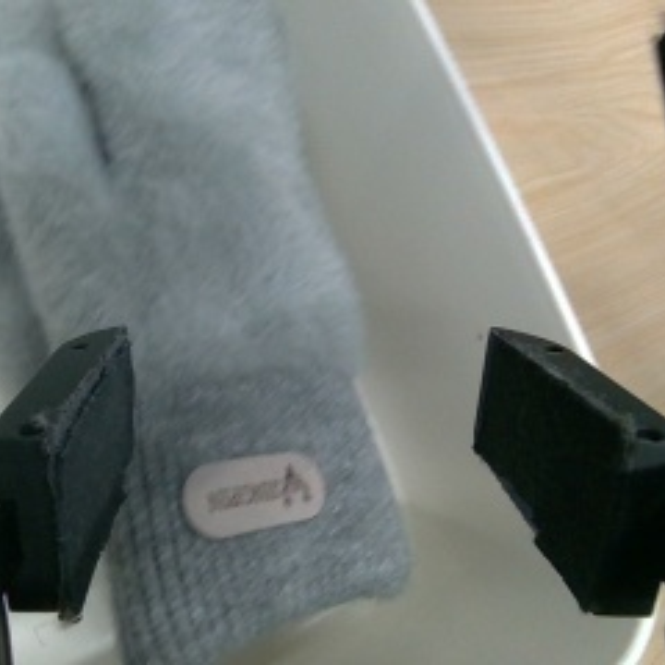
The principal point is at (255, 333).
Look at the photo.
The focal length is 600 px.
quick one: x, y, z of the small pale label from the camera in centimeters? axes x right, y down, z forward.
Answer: (-0.2, 3.7, 13.6)
